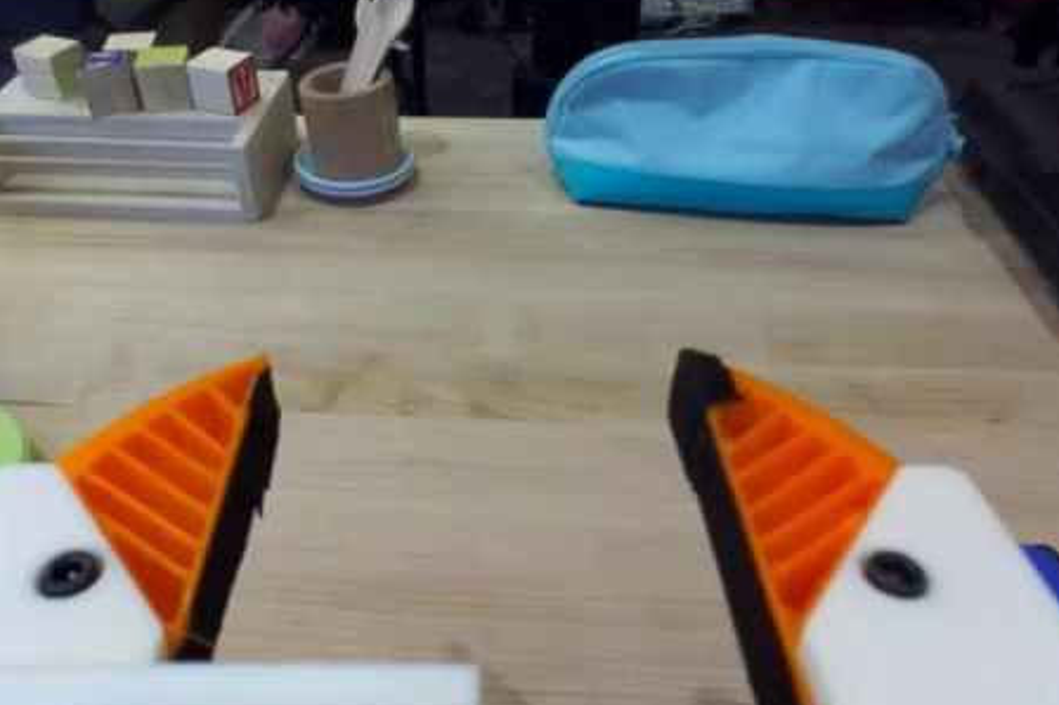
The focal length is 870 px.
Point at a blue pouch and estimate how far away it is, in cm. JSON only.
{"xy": [762, 128], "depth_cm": 50.3}
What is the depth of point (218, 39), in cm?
279.1
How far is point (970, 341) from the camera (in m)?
0.438
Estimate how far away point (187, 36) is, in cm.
261.0
